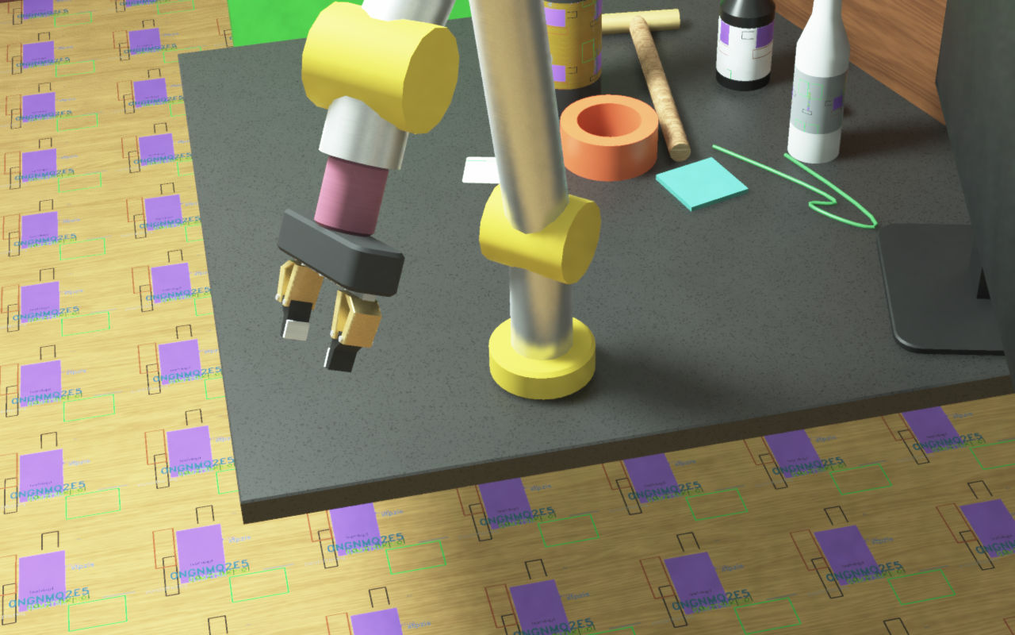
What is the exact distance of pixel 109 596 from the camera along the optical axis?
2.476m

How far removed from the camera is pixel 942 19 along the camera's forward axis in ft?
6.580

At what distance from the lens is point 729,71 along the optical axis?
2.130 meters

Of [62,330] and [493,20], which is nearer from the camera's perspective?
[493,20]

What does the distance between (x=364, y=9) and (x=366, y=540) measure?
4.633 ft

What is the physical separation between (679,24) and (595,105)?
288mm

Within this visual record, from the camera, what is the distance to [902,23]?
207.3 cm

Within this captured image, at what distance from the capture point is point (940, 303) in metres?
1.770

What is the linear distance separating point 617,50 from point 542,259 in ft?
2.370

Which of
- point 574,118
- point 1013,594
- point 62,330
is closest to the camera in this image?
point 574,118

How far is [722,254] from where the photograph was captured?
1865 millimetres

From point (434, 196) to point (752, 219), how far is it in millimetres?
364

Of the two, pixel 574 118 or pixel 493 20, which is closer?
pixel 493 20

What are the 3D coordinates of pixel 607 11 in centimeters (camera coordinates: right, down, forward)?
(13.6, -41.3, 231.4)

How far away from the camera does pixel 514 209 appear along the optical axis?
1562 millimetres

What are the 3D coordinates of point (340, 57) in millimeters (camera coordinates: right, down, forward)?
(-121, -188, 1240)

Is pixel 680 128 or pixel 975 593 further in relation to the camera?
pixel 975 593

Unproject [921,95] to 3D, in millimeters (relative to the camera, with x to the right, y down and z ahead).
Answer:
(504, -270, 2084)

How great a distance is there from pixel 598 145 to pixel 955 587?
0.932m

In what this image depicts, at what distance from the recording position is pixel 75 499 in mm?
2638

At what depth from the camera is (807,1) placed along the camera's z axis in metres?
2.231

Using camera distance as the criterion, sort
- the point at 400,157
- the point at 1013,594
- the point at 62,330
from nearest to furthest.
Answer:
the point at 400,157, the point at 1013,594, the point at 62,330

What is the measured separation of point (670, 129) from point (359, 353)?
1.686 ft
